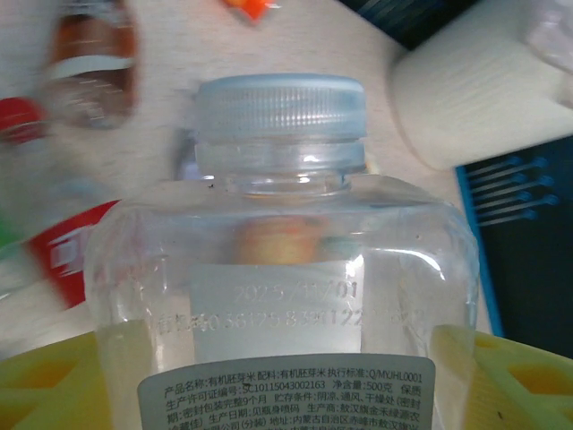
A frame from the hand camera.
Input: What's the depth to the point at x=439, y=36? Use a full sentence.
Output: The z-distance from the camera to the point at x=439, y=36 is 55.4 centimeters.
Input: Which one is closer up, the point at x=311, y=40 or the point at x=67, y=179? Use a full sentence.
Output: In this photo, of the point at x=311, y=40 and the point at x=67, y=179, the one closer to the camera is the point at x=67, y=179.
Input: Estimate the real-world distance between the point at x=78, y=112 and the point at x=67, y=179. Use a full sentence.
Output: A string stretched from the point at x=78, y=112 to the point at x=67, y=179 would measure 4.9 centimeters.
Input: Is the point at x=78, y=112 in front of the point at x=251, y=347, as seen from the camera?
Output: No
Input: Estimate, in the real 3D scene, the distance from the point at x=439, y=36 to the point at x=57, y=48. Use a full sentence.
Output: The point at x=439, y=36 and the point at x=57, y=48 sit about 54.3 centimeters from each other.
